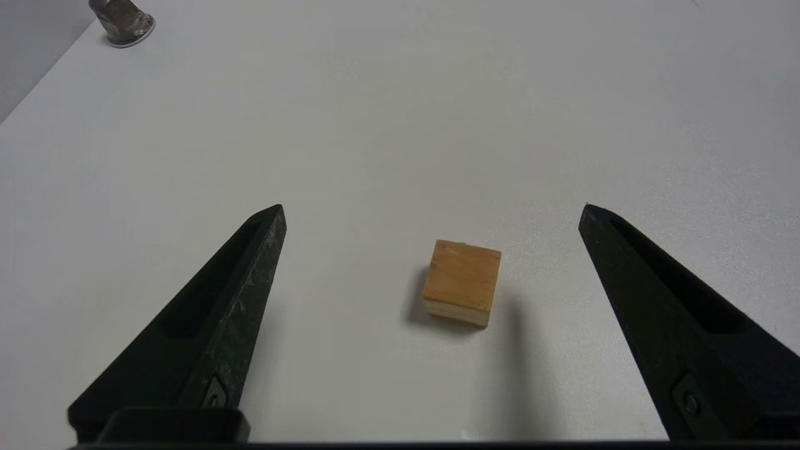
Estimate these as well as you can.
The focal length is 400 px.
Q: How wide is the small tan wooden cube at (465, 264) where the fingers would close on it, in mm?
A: 26 millimeters.
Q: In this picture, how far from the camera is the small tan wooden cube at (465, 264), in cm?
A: 15.5 centimeters.
